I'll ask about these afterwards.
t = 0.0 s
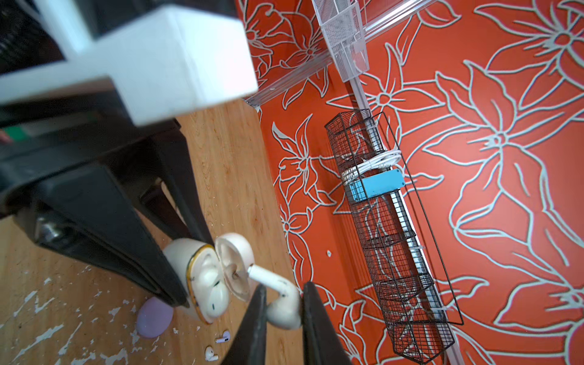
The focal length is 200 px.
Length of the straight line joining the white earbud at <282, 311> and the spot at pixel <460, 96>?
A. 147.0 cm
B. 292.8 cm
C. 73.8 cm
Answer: C. 73.8 cm
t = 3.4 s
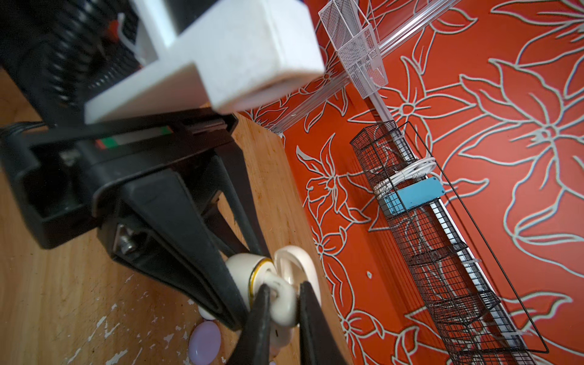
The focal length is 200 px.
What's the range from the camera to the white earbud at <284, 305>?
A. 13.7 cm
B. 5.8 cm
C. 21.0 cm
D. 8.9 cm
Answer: D. 8.9 cm
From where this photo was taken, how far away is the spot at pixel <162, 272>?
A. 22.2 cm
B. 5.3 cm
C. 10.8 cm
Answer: C. 10.8 cm
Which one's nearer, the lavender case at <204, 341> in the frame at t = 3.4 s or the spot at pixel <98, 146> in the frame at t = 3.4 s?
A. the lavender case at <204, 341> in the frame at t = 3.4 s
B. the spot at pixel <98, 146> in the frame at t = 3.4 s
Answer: B. the spot at pixel <98, 146> in the frame at t = 3.4 s
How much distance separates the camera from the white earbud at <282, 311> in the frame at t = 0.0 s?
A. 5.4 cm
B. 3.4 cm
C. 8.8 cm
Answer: C. 8.8 cm
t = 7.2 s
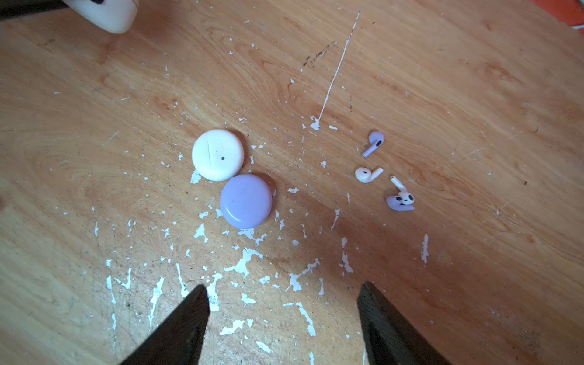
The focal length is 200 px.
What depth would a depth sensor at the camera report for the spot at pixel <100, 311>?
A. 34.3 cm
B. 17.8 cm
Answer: B. 17.8 cm
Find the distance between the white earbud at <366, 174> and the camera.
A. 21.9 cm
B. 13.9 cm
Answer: A. 21.9 cm
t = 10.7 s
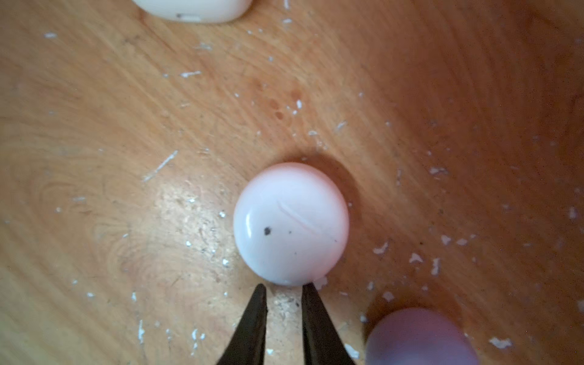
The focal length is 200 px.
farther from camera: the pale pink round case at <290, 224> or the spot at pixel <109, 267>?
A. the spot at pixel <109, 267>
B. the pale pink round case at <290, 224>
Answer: A. the spot at pixel <109, 267>
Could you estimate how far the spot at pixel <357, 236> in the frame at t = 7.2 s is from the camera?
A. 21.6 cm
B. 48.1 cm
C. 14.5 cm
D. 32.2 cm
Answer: A. 21.6 cm
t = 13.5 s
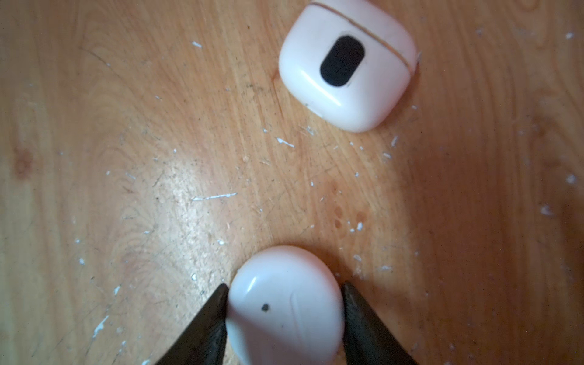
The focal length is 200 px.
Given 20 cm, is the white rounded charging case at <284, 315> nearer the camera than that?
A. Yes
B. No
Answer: A. Yes
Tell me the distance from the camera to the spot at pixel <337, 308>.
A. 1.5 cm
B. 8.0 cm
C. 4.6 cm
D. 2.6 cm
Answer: B. 8.0 cm
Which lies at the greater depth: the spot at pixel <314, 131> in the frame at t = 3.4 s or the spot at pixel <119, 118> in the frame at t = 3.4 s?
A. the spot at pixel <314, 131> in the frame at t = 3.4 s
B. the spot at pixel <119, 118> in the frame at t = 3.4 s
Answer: A. the spot at pixel <314, 131> in the frame at t = 3.4 s
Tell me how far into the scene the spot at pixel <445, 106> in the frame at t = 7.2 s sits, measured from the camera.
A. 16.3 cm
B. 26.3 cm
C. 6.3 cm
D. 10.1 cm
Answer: B. 26.3 cm
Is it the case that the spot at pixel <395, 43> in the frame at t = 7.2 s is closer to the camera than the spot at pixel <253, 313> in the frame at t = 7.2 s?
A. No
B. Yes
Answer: A. No
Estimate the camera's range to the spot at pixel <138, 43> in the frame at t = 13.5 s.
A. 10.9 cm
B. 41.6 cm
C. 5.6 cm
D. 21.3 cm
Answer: A. 10.9 cm
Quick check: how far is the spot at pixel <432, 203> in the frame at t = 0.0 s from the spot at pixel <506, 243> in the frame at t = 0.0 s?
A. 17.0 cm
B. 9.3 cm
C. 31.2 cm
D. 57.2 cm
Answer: A. 17.0 cm
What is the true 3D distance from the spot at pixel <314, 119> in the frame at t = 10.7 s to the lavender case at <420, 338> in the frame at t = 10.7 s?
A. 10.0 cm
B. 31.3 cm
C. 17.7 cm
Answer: A. 10.0 cm
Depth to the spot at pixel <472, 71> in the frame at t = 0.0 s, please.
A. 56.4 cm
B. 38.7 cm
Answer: A. 56.4 cm
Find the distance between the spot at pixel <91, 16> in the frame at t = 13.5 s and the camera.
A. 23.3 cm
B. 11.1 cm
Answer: B. 11.1 cm
